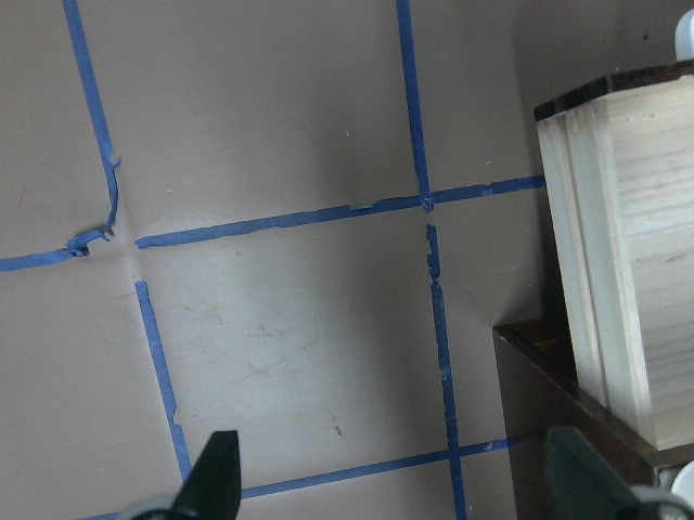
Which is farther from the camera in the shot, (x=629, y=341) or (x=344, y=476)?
(x=344, y=476)

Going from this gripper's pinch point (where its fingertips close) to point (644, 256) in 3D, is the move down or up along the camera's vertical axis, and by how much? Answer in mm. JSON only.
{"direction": "up", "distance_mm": 61}

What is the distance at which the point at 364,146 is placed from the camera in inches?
15.84

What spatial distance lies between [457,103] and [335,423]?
0.292m

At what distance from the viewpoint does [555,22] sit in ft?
1.304

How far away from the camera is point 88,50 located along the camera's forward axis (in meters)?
0.368

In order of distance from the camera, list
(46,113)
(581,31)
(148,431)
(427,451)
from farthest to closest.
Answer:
(427,451)
(148,431)
(581,31)
(46,113)

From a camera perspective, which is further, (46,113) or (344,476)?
(344,476)

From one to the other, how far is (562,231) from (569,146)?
5.4 cm

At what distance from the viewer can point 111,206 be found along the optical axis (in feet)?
1.286

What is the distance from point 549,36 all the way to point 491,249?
176mm

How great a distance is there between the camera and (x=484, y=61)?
0.398 metres

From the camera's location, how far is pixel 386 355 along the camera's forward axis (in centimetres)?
44.1

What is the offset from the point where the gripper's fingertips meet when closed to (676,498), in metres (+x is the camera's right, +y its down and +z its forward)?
(0.148, 0.059, 0.085)

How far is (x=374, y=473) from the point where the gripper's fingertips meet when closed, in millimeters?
332

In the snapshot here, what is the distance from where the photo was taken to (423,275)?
429 millimetres

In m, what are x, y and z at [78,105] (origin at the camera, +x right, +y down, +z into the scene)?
(-0.203, -0.117, 0.375)

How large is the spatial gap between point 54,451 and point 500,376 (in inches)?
15.37

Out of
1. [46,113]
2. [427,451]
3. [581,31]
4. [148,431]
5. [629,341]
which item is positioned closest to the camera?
[629,341]

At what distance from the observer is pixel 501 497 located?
0.482 meters

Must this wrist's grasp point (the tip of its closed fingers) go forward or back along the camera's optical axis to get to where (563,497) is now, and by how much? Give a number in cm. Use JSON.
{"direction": "back", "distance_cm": 2.6}

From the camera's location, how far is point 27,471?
429mm

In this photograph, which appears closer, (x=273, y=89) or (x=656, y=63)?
(x=273, y=89)

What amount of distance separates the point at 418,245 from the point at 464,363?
0.117 m

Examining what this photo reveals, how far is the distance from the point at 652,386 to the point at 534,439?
10.4 cm

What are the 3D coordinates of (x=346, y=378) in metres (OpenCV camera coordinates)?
(-0.003, 0.102, 0.441)

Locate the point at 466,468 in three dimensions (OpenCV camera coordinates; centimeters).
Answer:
(11.0, 19.4, 47.1)
